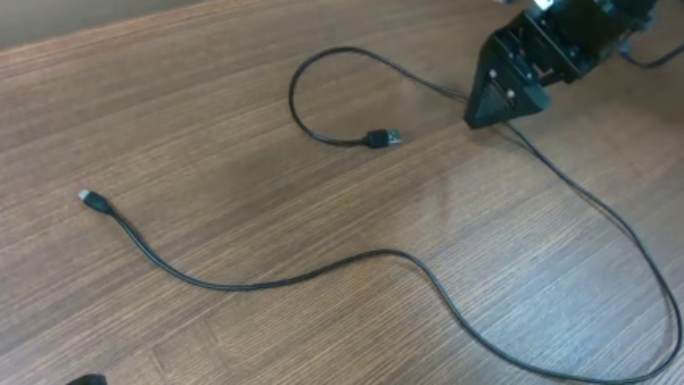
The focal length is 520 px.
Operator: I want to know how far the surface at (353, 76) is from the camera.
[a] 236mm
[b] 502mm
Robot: b
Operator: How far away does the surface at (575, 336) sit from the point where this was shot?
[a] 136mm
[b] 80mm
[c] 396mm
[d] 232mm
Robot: c
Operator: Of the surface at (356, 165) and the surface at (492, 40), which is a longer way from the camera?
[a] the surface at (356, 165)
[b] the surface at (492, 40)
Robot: a
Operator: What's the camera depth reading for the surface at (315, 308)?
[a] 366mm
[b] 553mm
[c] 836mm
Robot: a
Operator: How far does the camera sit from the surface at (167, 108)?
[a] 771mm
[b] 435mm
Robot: b
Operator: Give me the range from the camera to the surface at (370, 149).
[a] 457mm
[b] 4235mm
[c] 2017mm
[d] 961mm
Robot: a
